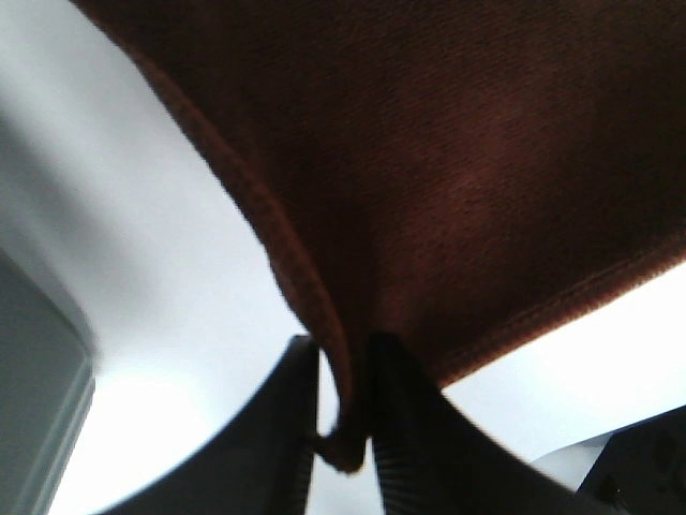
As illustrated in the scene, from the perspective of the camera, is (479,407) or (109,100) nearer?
(109,100)

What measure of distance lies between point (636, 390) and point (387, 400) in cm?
18.7

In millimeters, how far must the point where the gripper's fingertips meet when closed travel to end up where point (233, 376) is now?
114

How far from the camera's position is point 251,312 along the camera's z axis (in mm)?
203

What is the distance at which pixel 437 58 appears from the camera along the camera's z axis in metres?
0.139

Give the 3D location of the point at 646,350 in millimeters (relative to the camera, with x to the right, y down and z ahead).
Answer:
(125, 48, 219)

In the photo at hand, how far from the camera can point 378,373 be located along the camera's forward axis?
10.0 cm

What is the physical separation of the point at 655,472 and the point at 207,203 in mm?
251

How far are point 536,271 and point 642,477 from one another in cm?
18.9

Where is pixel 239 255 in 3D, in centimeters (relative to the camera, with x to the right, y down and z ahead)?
(-3.6, 0.8, 19.0)

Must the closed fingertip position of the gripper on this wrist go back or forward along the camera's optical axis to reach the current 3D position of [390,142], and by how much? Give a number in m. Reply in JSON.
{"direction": "forward", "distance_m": 0.022}

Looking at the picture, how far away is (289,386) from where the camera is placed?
0.092 meters

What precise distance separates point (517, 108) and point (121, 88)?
11.3cm

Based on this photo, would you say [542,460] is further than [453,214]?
Yes

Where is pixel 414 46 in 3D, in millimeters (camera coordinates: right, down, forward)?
(19, -49, 139)

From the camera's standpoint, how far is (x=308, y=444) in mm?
96

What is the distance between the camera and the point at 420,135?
0.142m

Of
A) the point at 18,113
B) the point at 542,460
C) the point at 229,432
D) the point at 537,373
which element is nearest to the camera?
the point at 229,432

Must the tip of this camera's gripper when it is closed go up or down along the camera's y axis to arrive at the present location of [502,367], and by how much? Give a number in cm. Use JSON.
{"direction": "down", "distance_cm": 2.4}

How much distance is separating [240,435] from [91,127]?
123mm

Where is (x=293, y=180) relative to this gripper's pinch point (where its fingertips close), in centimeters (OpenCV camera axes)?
(-1.3, -4.6, 2.6)

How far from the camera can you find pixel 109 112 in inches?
6.34

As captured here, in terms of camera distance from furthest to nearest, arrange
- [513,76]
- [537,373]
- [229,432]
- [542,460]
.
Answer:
[542,460] > [537,373] > [513,76] > [229,432]

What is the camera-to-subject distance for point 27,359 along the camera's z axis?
17.5 cm

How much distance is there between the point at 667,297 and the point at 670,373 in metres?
0.044

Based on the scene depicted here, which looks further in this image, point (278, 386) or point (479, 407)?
point (479, 407)

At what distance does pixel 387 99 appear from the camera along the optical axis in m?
0.141
